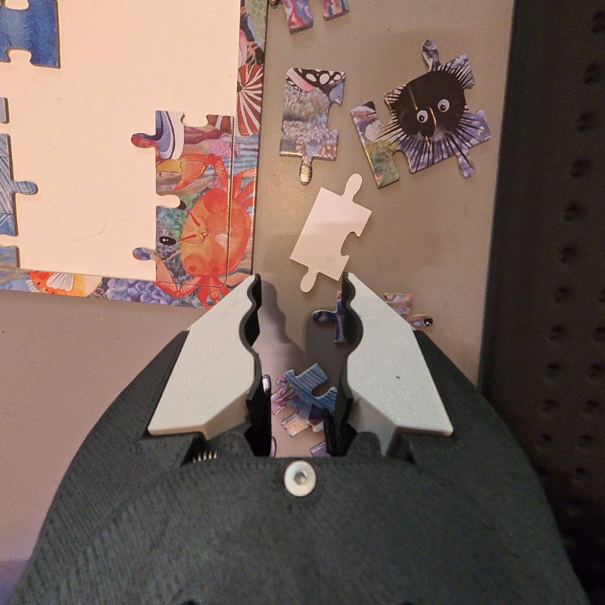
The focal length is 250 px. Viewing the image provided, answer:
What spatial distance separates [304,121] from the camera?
0.150 metres

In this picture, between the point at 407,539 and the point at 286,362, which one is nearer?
the point at 407,539

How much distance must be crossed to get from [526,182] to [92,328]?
0.920 feet

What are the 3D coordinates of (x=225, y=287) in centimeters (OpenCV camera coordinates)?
(-5.0, -1.0, 16.6)

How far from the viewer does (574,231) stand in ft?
0.440

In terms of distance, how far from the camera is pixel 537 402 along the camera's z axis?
148mm

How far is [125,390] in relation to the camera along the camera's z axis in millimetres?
71

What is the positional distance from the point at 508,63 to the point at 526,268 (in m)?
0.115

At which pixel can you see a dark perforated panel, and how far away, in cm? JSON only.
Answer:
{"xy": [556, 229], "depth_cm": 13.5}

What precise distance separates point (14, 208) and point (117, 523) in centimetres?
21.9

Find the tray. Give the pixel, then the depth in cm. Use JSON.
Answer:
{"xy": [98, 163], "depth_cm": 15.8}

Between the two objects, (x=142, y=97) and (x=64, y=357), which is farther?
(x=64, y=357)

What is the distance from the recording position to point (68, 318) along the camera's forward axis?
17.4 cm

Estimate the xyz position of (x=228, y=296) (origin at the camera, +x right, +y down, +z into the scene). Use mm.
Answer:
(-32, -3, 112)

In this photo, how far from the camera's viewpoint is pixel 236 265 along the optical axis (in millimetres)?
164

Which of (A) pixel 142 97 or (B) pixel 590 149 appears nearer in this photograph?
(B) pixel 590 149

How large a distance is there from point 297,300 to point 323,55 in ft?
0.466

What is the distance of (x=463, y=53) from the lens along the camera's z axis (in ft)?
0.463

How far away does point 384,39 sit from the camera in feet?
0.469
